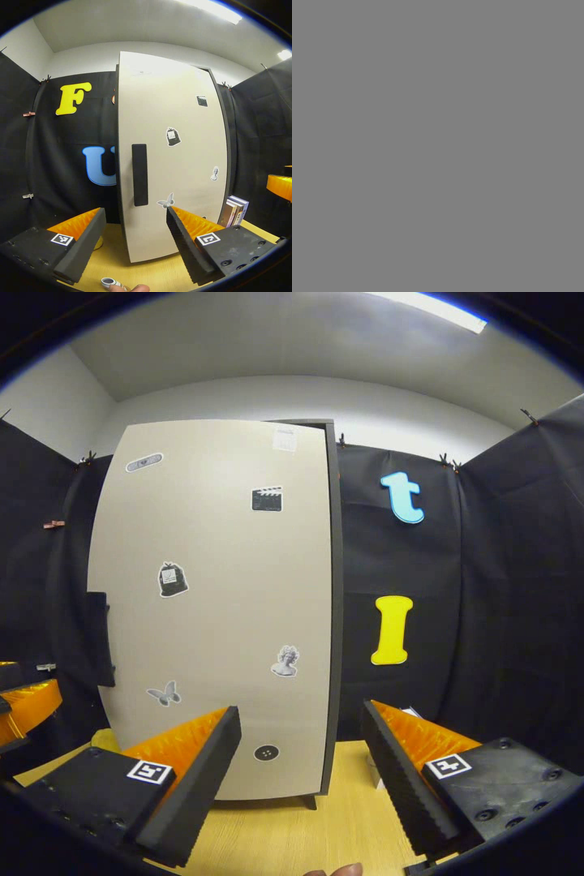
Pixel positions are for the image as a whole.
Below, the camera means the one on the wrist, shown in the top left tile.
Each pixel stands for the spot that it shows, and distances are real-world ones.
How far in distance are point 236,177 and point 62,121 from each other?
1.570m

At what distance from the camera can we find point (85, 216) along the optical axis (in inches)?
4.21

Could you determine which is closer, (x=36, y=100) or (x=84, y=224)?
(x=84, y=224)

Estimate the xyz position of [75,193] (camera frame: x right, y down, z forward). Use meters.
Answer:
(-0.479, 0.382, 0.749)

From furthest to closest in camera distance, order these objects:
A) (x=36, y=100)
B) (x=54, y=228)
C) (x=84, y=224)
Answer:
1. (x=36, y=100)
2. (x=84, y=224)
3. (x=54, y=228)

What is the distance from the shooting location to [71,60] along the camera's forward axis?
2.840 feet

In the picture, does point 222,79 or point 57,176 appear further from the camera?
point 222,79

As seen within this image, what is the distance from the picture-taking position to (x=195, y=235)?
7.2 cm

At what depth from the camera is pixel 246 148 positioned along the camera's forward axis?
36.76 inches

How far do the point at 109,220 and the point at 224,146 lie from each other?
0.884 m

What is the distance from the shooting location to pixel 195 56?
1045 millimetres

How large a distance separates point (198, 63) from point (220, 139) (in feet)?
4.037

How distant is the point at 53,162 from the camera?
74.5 cm

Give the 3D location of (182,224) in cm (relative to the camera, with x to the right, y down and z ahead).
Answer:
(3.6, 8.1, 9.6)

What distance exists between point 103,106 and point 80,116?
0.593 feet

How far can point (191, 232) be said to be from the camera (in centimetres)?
8.0

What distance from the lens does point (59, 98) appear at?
80.0cm
